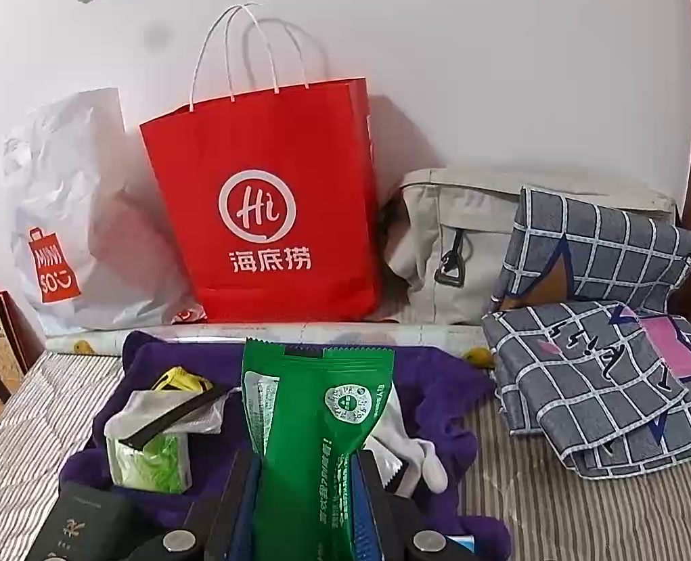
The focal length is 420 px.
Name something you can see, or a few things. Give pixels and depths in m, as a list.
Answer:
- striped bed [599, 538]: 0.242 m
- green packet [315, 437]: 0.121 m

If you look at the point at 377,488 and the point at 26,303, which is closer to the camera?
the point at 377,488

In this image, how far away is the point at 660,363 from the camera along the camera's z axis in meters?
0.325

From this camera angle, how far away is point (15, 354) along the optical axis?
2.335ft

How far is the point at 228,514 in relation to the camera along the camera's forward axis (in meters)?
0.078

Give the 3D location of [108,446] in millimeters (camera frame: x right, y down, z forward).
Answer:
(-209, 141, 303)

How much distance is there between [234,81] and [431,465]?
0.479 metres

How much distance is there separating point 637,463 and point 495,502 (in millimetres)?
141

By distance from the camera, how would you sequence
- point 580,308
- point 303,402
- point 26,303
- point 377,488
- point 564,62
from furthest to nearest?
point 26,303 → point 564,62 → point 580,308 → point 303,402 → point 377,488

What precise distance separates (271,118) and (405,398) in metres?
0.299

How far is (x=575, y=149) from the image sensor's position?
0.474 meters

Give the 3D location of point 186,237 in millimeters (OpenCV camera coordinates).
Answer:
(-186, -56, 471)

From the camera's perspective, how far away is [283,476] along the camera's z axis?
10.9 centimetres

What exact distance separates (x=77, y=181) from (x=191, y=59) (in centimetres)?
20.9

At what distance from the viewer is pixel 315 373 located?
14.0cm

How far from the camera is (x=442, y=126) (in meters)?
0.489

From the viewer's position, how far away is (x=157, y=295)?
50.2 centimetres

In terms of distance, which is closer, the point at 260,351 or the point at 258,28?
the point at 260,351
